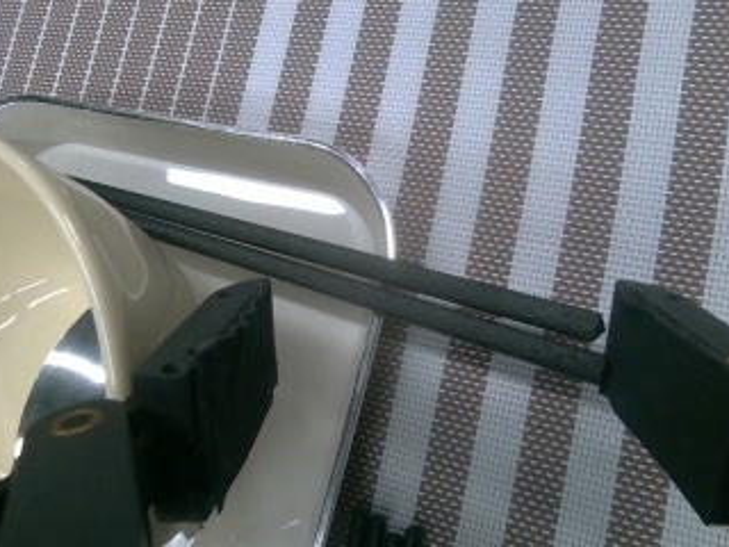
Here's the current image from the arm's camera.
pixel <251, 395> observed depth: 3.3in
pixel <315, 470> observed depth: 5.3in
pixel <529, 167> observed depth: 5.1in
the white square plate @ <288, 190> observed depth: 5.7in
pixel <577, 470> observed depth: 4.6in
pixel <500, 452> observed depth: 4.8in
